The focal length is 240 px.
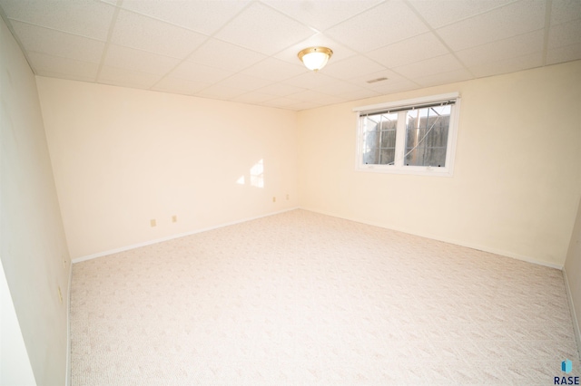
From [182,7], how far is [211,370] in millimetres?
2398

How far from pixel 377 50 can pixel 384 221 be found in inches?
118

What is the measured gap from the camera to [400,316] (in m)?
2.09

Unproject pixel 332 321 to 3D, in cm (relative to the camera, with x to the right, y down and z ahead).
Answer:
(36, 110, 205)

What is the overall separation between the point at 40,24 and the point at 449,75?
3991 millimetres

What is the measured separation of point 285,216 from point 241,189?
116cm

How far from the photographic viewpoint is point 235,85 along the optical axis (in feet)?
10.9

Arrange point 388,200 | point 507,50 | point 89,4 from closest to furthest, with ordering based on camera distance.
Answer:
point 89,4, point 507,50, point 388,200

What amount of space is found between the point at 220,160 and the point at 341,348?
11.8 feet

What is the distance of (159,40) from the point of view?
1961 mm

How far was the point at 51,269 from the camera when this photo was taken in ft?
5.96

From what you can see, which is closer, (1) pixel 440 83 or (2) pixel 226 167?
(1) pixel 440 83

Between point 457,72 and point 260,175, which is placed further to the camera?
point 260,175

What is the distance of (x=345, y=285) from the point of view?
2557 mm

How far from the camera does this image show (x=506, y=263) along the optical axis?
117 inches

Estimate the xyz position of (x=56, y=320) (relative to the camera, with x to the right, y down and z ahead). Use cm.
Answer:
(-156, 85, 159)

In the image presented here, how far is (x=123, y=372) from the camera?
1588 mm

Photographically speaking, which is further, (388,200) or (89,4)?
(388,200)

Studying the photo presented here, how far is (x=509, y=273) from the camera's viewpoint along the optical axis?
2.74 metres

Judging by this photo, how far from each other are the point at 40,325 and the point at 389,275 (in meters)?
2.86

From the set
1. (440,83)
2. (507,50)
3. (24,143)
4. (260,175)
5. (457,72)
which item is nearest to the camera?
(24,143)

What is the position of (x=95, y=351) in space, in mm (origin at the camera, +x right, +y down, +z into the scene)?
(-1436, 1168, 1761)

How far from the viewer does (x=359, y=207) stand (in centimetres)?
473
